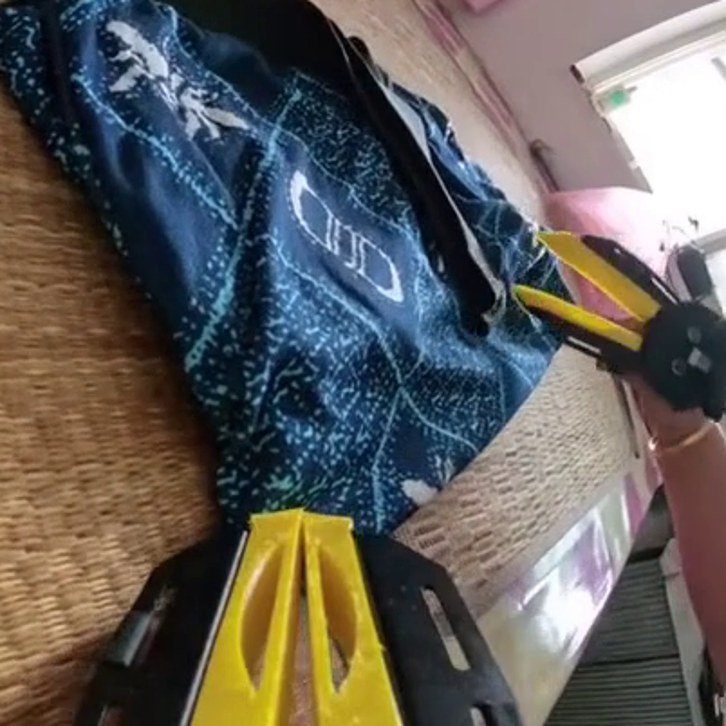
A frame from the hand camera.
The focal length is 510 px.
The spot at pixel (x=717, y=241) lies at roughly 1.62 metres from the camera.
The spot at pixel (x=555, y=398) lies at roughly 0.61 metres from the camera.
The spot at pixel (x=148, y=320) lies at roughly 0.18 metres from the camera.
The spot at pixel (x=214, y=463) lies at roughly 0.17 metres from the camera.
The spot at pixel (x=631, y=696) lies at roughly 1.49 metres from the camera.
